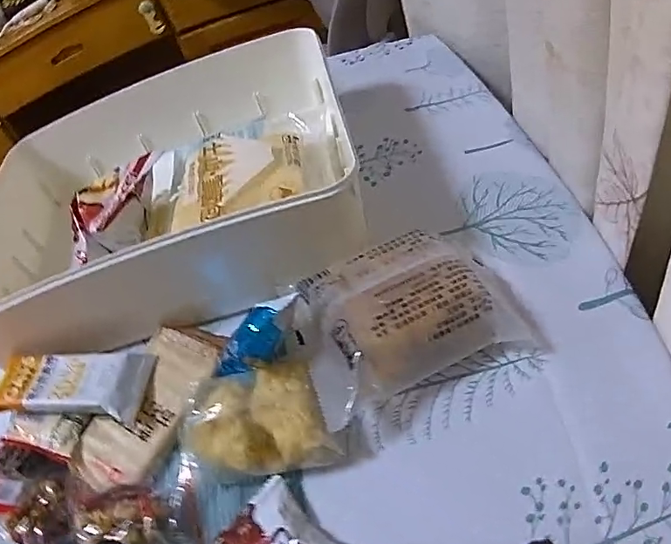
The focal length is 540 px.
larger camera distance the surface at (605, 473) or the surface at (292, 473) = the surface at (292, 473)
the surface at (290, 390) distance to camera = 277 mm
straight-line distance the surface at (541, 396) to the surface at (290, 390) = 139 mm
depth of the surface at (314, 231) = 310 mm
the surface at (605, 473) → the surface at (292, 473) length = 172 mm
